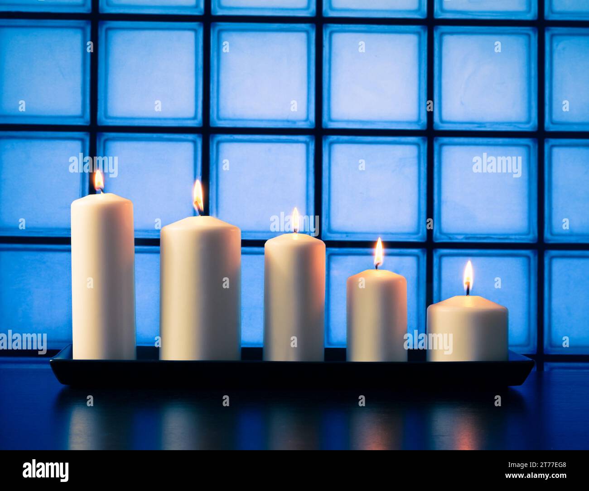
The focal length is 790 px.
Euclidean the candle flame near (198, 198)–the white pillar candle near (103, 277) ... 16.0 cm
depth offset the glass block near (262, 183) relative to the candle flame near (198, 198) ... 22.6 cm
the white pillar candle near (103, 277) camera range ... 99.3 cm
